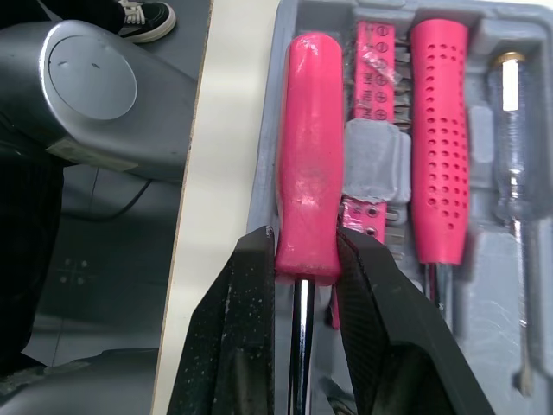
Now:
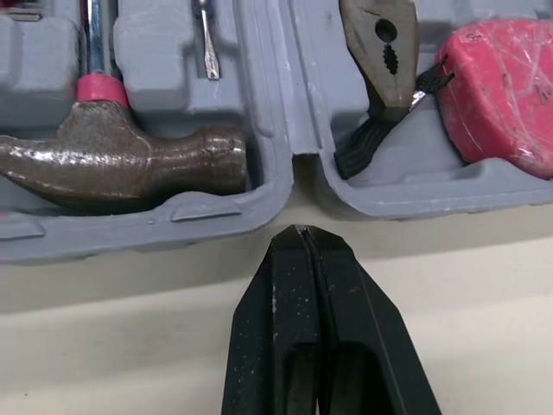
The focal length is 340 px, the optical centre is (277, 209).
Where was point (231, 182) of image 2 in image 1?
out of view
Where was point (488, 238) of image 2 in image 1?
out of view
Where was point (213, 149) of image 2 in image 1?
out of view
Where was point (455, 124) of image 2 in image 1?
out of view
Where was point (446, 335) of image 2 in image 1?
out of view
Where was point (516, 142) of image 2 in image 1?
out of view
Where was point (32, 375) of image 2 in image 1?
out of view
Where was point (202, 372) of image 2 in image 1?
out of view
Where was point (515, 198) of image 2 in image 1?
out of view
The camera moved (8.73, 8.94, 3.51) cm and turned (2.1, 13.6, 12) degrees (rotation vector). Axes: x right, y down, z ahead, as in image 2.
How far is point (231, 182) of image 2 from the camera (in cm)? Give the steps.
Same point in image 1: out of view, so can't triangulate
Depth ≈ 8.4 cm
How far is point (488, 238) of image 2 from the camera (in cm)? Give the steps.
Same point in image 1: out of view, so can't triangulate
Depth ≈ 11.0 cm
